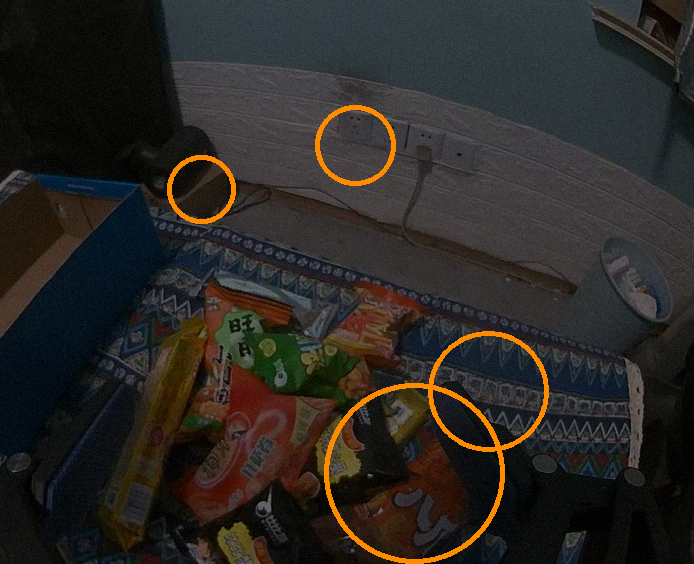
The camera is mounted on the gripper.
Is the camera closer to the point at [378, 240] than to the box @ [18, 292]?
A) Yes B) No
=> B
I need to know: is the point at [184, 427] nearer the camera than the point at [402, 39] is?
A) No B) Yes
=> B
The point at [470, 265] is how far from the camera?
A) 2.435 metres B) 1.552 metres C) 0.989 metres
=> C
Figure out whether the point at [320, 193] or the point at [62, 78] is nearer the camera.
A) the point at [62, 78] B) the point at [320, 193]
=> A
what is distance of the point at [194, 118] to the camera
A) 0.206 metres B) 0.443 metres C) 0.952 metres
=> C
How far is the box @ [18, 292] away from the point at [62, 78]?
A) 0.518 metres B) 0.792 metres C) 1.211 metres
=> A
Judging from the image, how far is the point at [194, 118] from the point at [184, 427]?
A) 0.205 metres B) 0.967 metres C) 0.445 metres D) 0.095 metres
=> B
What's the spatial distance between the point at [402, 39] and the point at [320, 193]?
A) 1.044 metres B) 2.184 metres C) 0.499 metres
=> C
